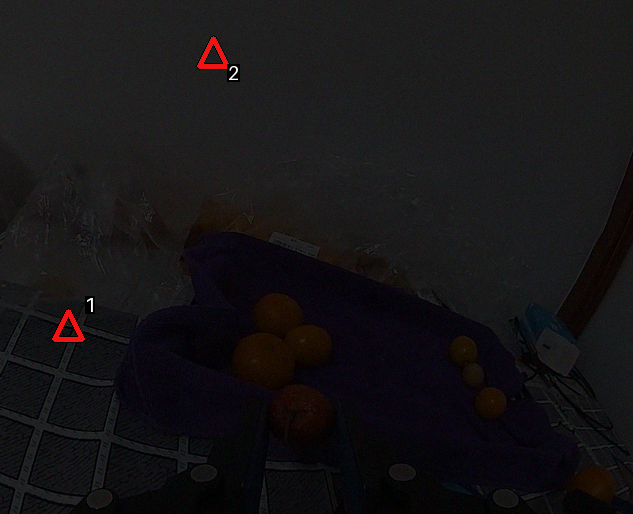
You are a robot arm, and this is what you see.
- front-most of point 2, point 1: point 1
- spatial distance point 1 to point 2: 0.374 meters
